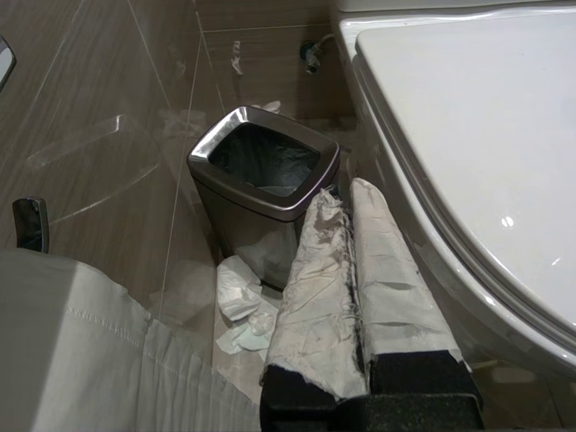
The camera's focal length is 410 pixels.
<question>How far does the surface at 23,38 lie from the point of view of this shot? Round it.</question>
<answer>About 30 cm</answer>
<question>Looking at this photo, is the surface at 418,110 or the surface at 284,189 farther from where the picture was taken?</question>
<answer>The surface at 284,189</answer>
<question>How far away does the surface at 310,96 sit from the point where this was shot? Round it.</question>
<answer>About 106 cm</answer>
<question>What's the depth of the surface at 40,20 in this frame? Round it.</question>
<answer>About 32 cm</answer>
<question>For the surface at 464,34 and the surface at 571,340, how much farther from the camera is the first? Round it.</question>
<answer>About 21 cm</answer>
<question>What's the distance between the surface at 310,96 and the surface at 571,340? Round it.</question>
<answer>About 86 cm</answer>
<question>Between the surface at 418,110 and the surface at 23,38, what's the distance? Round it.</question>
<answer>About 38 cm</answer>
